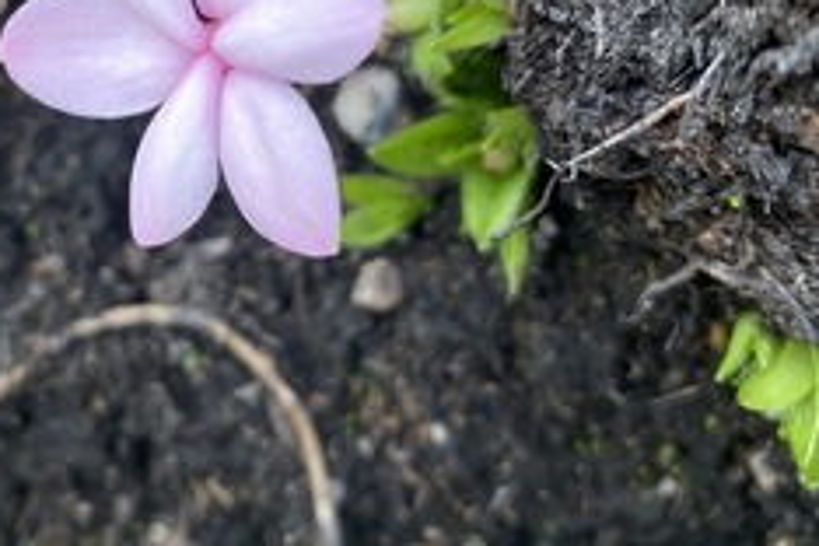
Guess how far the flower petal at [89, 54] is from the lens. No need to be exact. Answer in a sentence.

The depth at the flower petal at [89, 54] is 18 cm.

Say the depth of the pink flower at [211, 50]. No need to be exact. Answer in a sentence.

The picture puts the pink flower at [211, 50] at a depth of 18 cm.

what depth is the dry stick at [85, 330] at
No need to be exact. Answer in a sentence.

Seen from the camera, the dry stick at [85, 330] lies at a depth of 22 cm.

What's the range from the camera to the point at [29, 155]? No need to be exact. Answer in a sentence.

From where the picture was taken, the point at [29, 155] is about 23 cm away.

